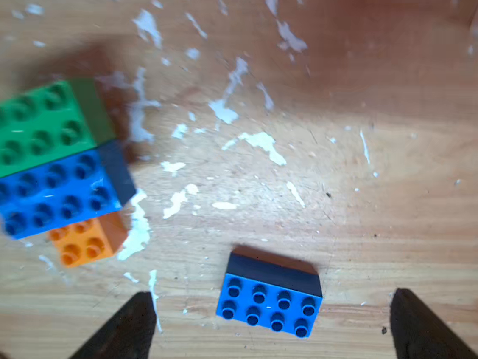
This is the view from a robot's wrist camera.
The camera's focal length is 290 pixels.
**Question:** How far ahead, along the approach direction, is the loose blue brick at pixel (267, 310) from the gripper fingers? Tell me briefly.
**Answer:** Estimated 58 mm.

**Question:** how far should the hand go to the side and up or down to be in front of the loose blue brick at pixel (267, 310)
Reply in plain English.
**Answer:** 6 mm left and 84 mm down to line up with the loose blue brick at pixel (267, 310).

